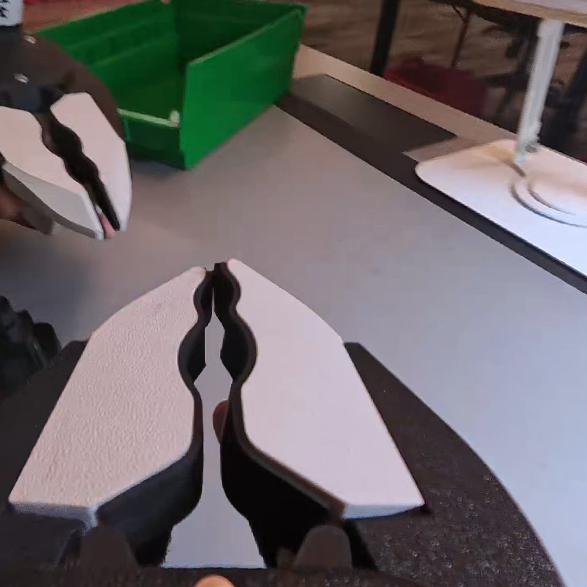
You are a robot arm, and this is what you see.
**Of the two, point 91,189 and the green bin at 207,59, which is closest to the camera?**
The nearer one is point 91,189.

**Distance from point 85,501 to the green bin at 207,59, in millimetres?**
Looks like 400 millimetres.

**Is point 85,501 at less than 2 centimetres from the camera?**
no

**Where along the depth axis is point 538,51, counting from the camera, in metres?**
It's 0.397 metres away.

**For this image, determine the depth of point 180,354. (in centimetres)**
It's about 8.8 centimetres away.

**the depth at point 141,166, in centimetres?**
Roughly 43.1 centimetres.

